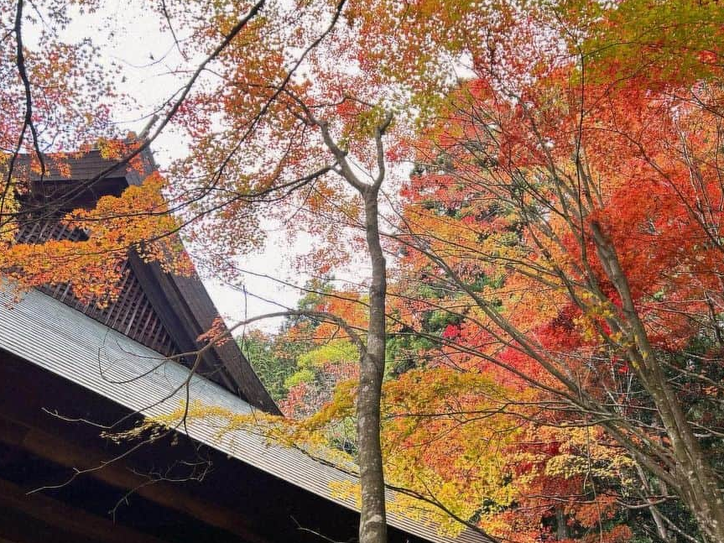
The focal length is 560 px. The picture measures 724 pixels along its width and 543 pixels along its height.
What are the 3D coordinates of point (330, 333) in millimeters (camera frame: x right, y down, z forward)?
(-673, 1322, 12151)

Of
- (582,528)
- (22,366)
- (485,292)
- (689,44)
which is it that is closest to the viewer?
(22,366)

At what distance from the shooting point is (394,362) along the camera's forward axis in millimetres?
16983

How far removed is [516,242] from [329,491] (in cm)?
845

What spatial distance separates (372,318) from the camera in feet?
13.6

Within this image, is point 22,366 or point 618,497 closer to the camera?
point 22,366

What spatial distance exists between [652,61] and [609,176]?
355cm

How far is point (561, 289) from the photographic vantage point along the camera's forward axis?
683 cm

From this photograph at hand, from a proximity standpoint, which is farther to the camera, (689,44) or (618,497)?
(618,497)

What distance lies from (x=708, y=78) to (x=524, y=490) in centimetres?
769

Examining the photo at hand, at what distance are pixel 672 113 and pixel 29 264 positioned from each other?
9.21 m

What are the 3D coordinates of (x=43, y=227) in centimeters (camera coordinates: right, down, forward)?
(-458, -63, 825)

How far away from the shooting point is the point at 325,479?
5899mm

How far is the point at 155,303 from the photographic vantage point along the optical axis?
29.2 ft

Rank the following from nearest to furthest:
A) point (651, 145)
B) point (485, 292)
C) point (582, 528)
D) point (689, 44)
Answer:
point (689, 44), point (651, 145), point (485, 292), point (582, 528)

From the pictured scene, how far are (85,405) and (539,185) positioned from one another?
397 inches

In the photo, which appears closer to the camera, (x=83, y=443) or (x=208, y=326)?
(x=83, y=443)

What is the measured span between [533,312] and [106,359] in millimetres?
7072

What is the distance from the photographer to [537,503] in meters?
12.8

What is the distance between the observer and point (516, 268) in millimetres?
6249

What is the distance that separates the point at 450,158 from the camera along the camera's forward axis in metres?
7.82

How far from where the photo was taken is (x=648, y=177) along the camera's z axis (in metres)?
8.16

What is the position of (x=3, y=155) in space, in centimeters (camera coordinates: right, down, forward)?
(-410, -133, 656)
